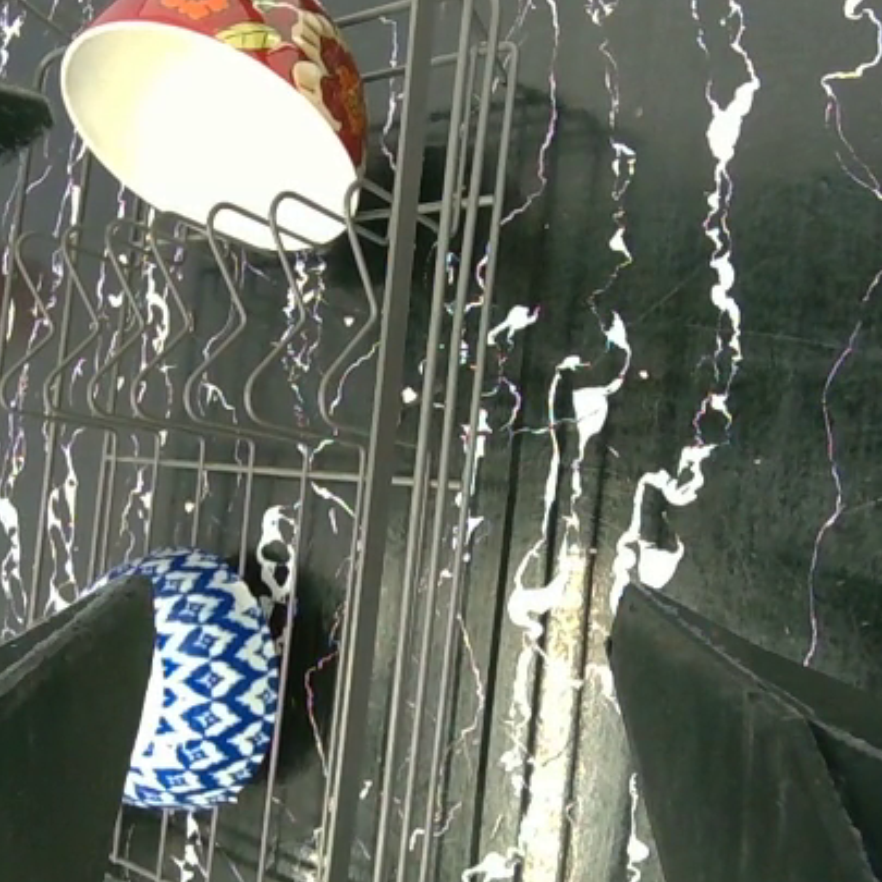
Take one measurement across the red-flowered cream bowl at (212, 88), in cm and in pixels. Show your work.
Actual span ≈ 10.2 cm
Opposite edges: (79, 37), (364, 149)
Span in the image = √((364 - 79)² + (149 - 37)²) = 306 px
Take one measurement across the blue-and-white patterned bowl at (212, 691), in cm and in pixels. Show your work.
Actual span ≈ 10.9 cm
Opposite edges: (176, 550), (212, 807)
Span in the image = √((212 - 176)² + (807 - 550)²) = 260 px
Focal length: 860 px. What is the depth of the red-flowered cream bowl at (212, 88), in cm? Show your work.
Distance = focal length · actual span / span in the image = 860 · 10.2 / 306 = 28.7 cm
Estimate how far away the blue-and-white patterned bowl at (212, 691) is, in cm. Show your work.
Distance = focal length · actual span / span in the image = 860 · 10.9 / 260 = 36.1 cm
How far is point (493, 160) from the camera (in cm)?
34.7
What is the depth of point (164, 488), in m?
0.439
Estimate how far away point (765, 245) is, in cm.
28.5
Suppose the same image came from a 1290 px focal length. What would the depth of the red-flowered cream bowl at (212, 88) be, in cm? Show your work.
Distance = focal length · actual span / span in the image = 1290 · 10.2 / 306 = 43.0 cm
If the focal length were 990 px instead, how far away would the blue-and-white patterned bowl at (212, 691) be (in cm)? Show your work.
Distance = focal length · actual span / span in the image = 990 · 10.9 / 260 = 41.5 cm
